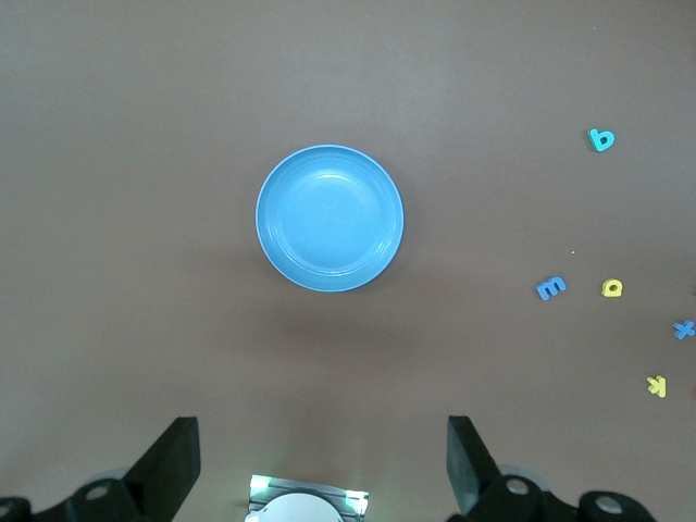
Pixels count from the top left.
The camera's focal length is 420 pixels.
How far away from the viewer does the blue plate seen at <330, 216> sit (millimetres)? approximately 579 millimeters
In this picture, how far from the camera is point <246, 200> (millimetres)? approximately 582 millimeters
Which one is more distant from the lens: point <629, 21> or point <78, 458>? point <78, 458>
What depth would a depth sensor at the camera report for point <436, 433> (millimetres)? approximately 662 millimeters
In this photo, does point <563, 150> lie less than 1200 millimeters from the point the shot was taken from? yes
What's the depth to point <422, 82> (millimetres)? approximately 542 millimeters
